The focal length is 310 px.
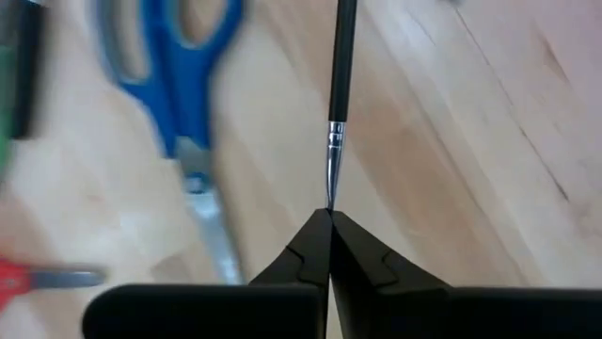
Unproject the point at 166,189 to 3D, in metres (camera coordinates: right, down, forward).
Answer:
(-0.071, 0.009, 0.161)

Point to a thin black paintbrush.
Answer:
(339, 85)

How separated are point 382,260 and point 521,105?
0.10 m

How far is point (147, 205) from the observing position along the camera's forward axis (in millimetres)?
165

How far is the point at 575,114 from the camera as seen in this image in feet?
0.40

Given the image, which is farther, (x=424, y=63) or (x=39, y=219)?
(x=39, y=219)

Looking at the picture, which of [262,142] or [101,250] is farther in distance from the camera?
[101,250]

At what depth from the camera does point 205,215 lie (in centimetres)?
15.7

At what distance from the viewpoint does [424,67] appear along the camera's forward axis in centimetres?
12.9

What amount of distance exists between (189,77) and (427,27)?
0.11 meters

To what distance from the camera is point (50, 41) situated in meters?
0.16

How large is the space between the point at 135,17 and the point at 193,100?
5.3cm

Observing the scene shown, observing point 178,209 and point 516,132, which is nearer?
point 516,132

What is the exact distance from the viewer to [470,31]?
0.407 ft

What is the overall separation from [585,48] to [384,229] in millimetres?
106

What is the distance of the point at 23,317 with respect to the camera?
0.636ft

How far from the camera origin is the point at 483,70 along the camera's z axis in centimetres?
12.5

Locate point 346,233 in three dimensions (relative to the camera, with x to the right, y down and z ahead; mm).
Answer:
(12, 17, 84)
